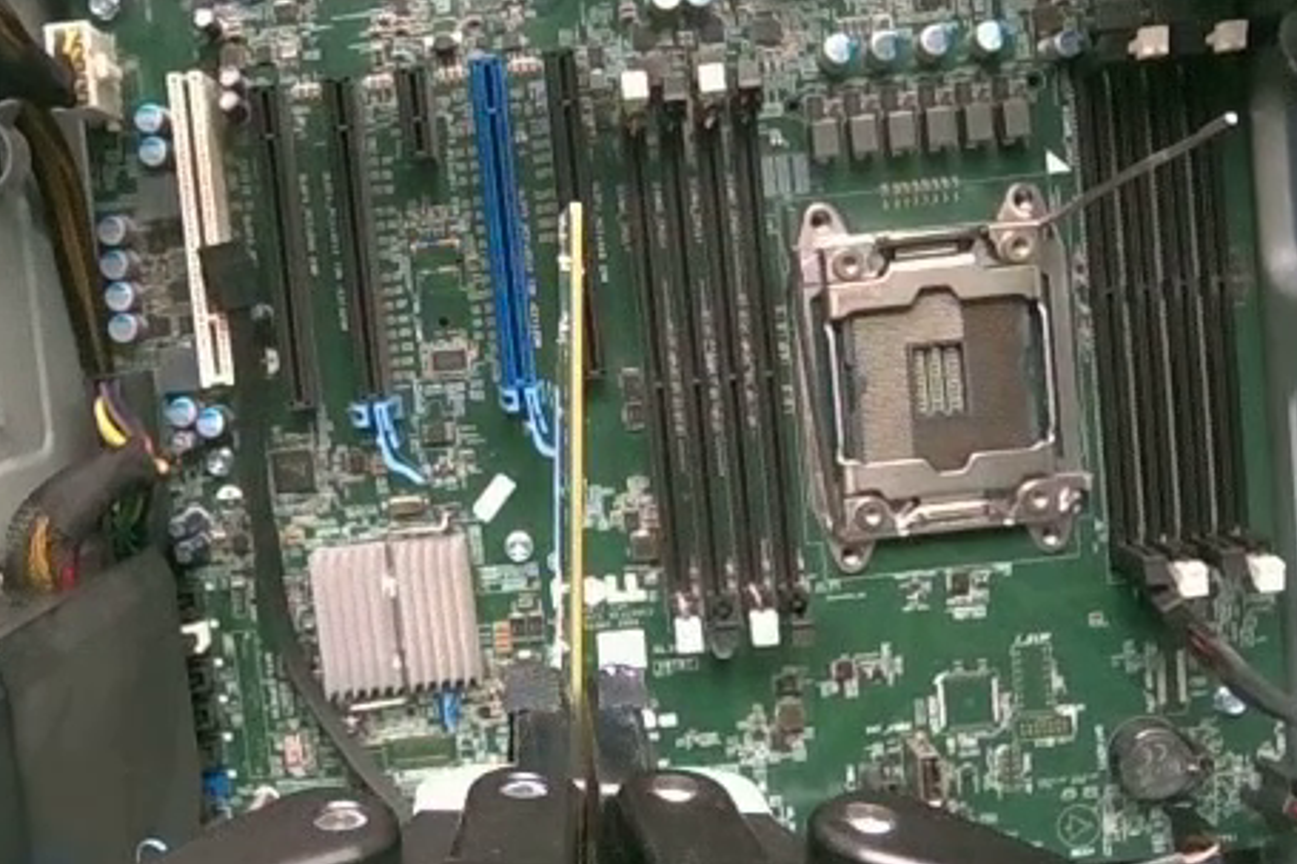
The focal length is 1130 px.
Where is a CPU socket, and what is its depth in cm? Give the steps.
Position in the image: (942, 423)
Opposite edges: (924, 228), (952, 532)
Apparent size = √((952 − 924)² + (532 − 228)²) = 305 px
Physical size ≈ 8.4 cm
Depth = focal length × physical size / apparent size = 1130 × 8.4 / 305 = 31.1 cm
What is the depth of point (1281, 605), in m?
0.31
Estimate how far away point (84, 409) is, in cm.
31.5
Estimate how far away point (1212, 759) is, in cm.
31.6
